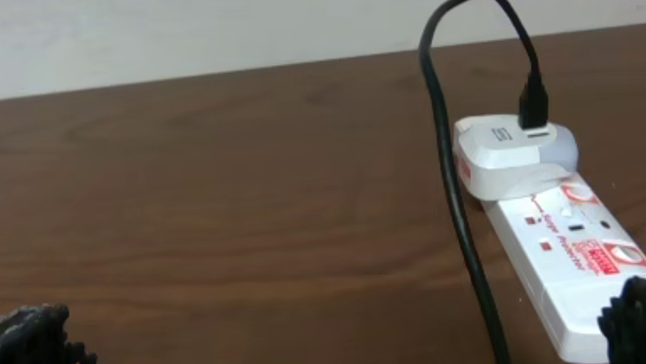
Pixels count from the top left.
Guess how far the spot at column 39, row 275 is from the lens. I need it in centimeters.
36.7
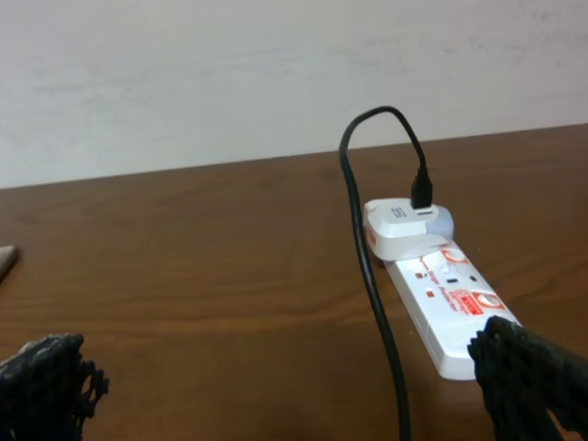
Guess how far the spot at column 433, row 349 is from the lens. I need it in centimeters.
28.3
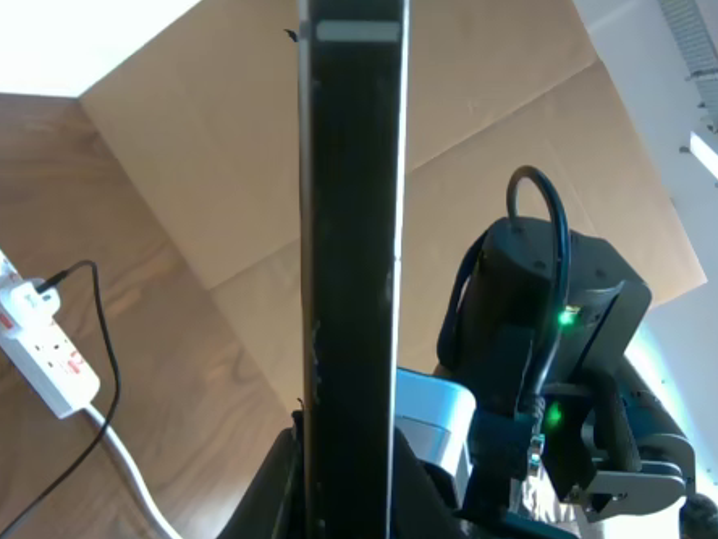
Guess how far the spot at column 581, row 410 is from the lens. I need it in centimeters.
24.4
